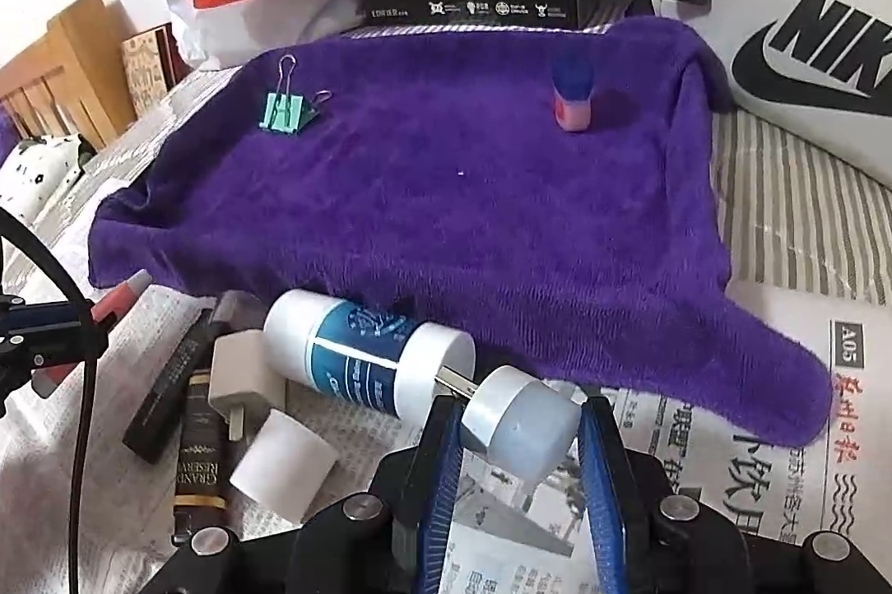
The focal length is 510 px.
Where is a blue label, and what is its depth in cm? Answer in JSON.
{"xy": [357, 345], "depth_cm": 16.2}
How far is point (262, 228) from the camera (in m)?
0.252
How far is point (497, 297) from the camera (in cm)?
16.7
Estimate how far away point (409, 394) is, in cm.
15.3
